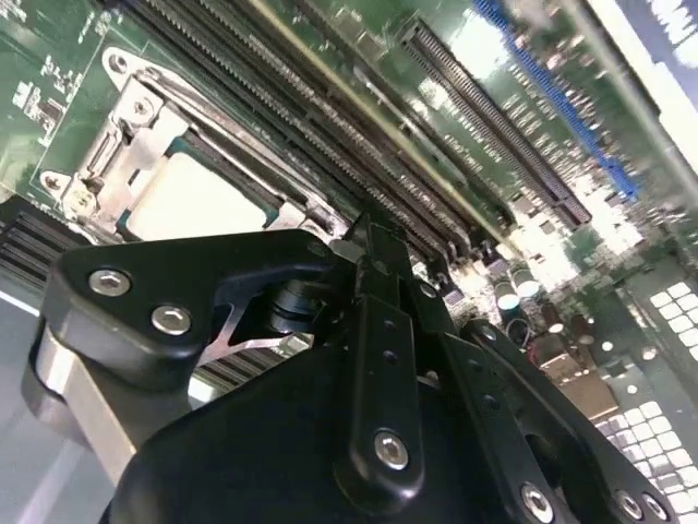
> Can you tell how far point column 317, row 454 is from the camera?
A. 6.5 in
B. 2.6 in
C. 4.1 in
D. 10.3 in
B
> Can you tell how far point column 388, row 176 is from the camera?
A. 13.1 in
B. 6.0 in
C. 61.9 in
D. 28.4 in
B
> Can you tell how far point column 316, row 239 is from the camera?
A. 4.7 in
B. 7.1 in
A
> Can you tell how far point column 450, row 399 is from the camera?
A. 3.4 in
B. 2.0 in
A
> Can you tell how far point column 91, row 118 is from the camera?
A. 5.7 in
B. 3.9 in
A
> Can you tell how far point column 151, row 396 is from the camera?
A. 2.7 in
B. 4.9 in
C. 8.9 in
A
